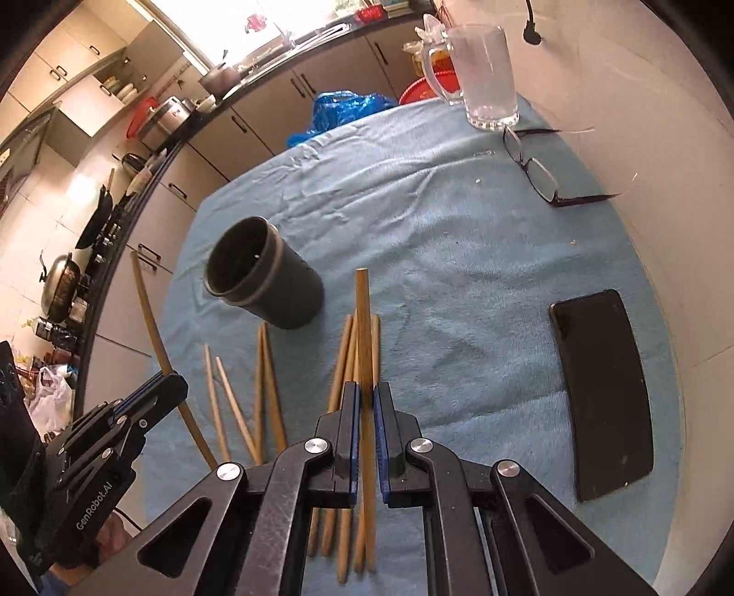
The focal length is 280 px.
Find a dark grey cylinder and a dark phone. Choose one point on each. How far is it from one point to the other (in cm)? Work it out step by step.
Dark grey cylinder: at (253, 270), depth ≈ 20.7 cm
Dark phone: at (600, 356), depth ≈ 15.9 cm
Offset across the image ≈ 27.8 cm
Depth offset = 20.7 − 15.9 = 4.8 cm
Total distance = √(offset across the image² + depth offset²) = √(27.8² + 4.8²) = 28.2 cm
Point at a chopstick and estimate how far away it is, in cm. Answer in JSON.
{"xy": [223, 373], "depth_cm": 31.2}
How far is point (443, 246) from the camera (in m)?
0.261
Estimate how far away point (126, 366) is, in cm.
76.2
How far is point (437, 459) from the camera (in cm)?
7.3
